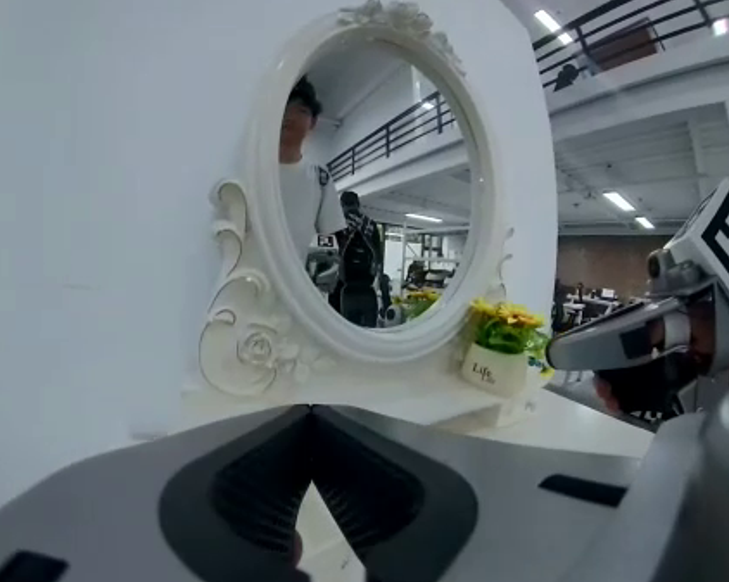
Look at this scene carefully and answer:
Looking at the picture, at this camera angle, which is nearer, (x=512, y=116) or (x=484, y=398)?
(x=484, y=398)

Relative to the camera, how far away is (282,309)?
0.36 meters

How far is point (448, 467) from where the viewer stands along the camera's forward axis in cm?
6.0

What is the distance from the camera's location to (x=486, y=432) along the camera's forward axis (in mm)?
481

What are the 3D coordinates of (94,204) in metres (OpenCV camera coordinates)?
(-0.398, -0.127, 0.250)

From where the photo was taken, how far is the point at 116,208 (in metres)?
0.27

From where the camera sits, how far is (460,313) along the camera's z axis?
0.53m

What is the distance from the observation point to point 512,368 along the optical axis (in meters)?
0.46

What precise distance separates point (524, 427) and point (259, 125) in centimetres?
72.8

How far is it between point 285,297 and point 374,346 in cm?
17.0

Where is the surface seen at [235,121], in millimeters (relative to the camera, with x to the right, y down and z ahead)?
(-186, -257, 315)

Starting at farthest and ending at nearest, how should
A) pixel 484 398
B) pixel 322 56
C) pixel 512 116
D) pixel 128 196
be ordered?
pixel 512 116
pixel 484 398
pixel 322 56
pixel 128 196

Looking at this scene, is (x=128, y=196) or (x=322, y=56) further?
(x=322, y=56)

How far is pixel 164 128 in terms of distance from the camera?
10.86 inches

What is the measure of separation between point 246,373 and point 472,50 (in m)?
0.88

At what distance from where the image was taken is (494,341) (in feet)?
1.52

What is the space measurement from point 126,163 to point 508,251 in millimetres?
785

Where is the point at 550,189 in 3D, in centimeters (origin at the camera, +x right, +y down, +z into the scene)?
(61.2, -31.5, 74.6)

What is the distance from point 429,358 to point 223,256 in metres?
0.42

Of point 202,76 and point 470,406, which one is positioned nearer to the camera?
point 202,76

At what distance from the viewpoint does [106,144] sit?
0.24 meters

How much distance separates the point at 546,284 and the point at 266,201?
84.4 cm

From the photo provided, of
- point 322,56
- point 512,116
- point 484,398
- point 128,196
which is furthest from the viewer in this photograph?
point 512,116
